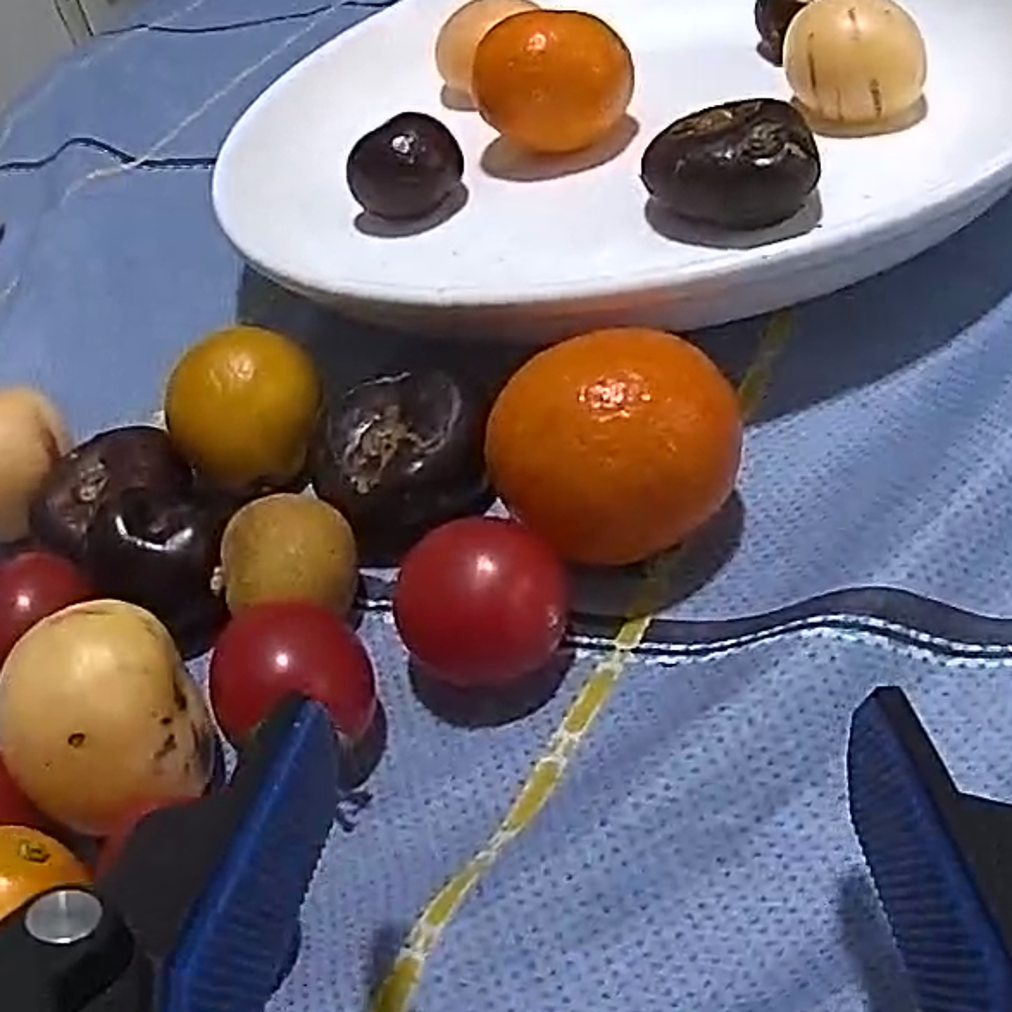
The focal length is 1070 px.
Side to side, the width of the red tomato near 480,600 is about 29 millimetres.
Measured from the camera, the closer of the dark wrinkled fruit near 738,164 and the red tomato near 480,600 is the red tomato.
From where the picture was taken, the white plate near 278,187 is about 303 millimetres away.
